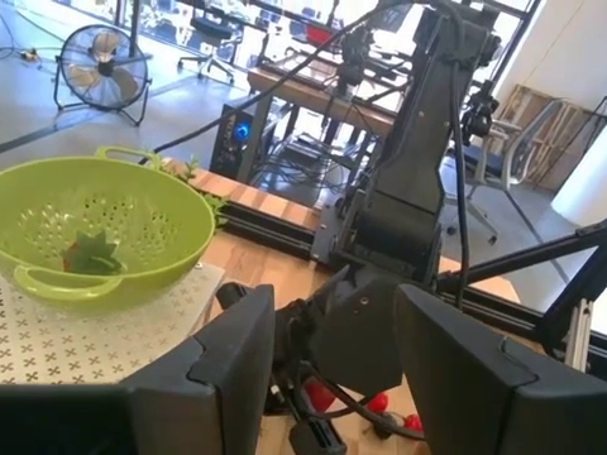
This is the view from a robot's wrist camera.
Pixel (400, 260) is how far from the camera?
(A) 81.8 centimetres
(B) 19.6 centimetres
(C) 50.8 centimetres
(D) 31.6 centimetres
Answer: D
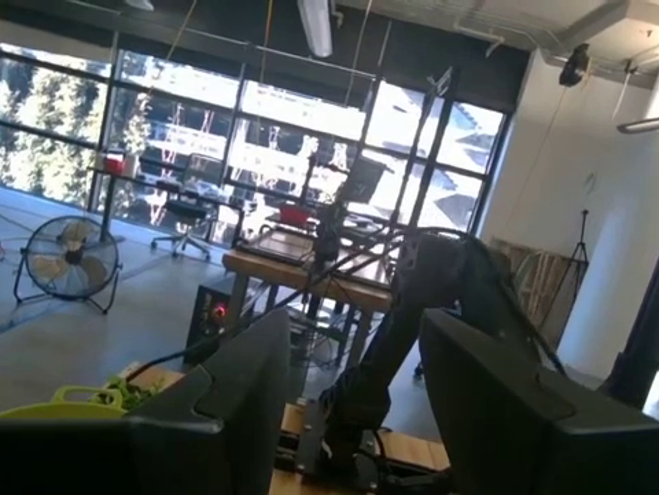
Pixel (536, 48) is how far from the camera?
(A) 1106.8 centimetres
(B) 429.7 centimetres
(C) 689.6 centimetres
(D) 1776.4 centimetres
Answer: B
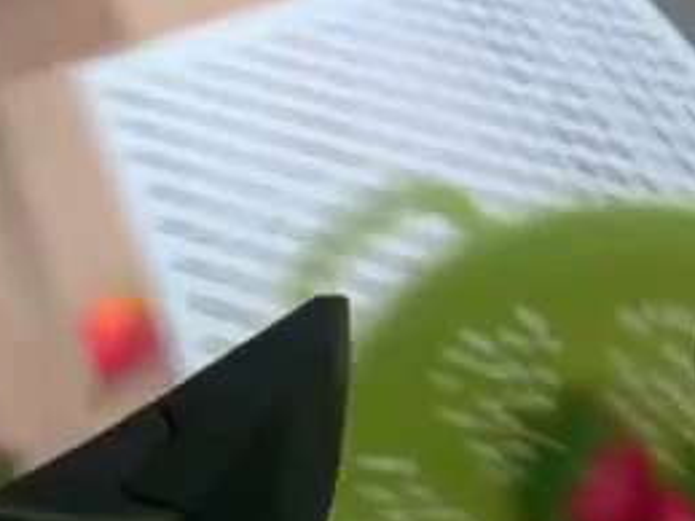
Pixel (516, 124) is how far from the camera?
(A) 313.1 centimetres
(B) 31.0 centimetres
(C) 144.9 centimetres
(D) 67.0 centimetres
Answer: B
